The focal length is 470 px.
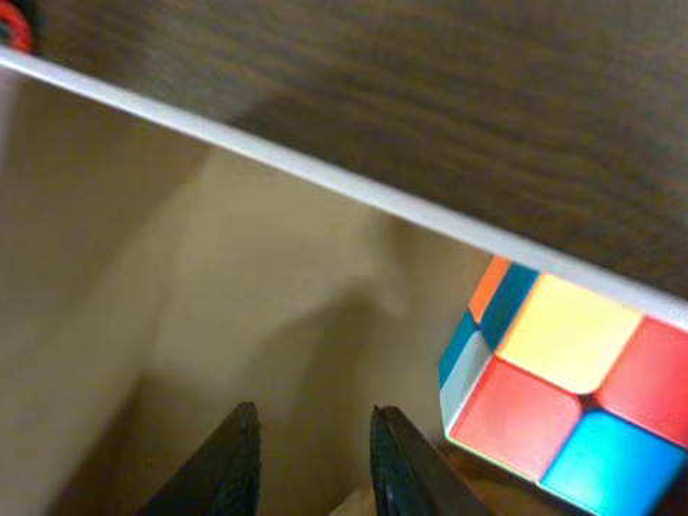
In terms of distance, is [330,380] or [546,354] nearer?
[546,354]

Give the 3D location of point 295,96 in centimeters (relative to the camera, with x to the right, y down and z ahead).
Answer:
(-1.7, -5.7, 16.4)

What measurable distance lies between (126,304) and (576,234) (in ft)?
0.502

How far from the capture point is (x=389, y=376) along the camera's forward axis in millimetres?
171

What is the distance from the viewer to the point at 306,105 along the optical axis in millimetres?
164

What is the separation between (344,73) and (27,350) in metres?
0.129

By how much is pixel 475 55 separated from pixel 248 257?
0.105 metres

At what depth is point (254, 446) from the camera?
8.4cm

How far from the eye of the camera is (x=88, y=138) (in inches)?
4.21

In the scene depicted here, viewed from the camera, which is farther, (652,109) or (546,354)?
(652,109)

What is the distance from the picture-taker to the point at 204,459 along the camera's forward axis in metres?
0.067

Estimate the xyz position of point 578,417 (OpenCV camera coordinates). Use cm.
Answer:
(5.5, 3.8, 11.3)

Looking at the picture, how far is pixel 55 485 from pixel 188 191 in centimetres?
11.3

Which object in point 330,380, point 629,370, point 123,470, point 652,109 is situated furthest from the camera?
point 123,470

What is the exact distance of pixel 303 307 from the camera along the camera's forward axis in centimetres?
17.4

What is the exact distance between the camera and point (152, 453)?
0.636 ft

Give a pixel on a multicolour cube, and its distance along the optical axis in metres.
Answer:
(582, 387), 0.112 metres

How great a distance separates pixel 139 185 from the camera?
0.446 ft
